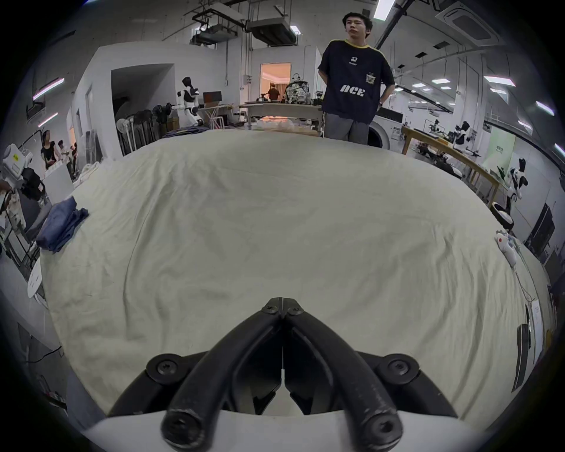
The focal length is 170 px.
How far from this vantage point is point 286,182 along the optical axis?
34.9cm

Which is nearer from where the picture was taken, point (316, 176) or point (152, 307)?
point (152, 307)

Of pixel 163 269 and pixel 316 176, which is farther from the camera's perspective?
pixel 316 176

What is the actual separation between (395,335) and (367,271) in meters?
0.089

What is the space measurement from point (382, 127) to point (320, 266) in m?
1.408

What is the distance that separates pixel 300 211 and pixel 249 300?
165 mm

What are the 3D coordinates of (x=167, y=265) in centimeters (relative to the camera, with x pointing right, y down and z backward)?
(-15.0, 5.2, -18.2)

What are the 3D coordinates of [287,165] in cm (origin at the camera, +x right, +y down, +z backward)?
(1.2, -15.8, -41.9)

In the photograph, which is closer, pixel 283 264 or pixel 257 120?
pixel 283 264

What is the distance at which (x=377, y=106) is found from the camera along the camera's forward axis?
0.899m

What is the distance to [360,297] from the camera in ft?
0.546

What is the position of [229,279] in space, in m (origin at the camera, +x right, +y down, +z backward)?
(-0.060, 0.061, -0.179)

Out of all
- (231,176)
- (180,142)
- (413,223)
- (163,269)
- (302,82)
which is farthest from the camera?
(302,82)

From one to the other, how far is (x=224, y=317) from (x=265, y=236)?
12.0 cm

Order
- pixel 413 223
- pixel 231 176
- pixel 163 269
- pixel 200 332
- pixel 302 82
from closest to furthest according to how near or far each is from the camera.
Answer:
pixel 200 332, pixel 163 269, pixel 413 223, pixel 231 176, pixel 302 82

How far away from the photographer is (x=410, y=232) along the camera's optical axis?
0.246 m

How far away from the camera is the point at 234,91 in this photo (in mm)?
4338

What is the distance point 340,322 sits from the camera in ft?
0.482

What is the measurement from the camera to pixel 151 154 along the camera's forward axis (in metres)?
0.530

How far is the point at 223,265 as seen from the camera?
0.632 feet

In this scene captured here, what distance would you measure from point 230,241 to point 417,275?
0.272 metres

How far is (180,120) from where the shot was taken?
351.0 centimetres

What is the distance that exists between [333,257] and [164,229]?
25.9 cm
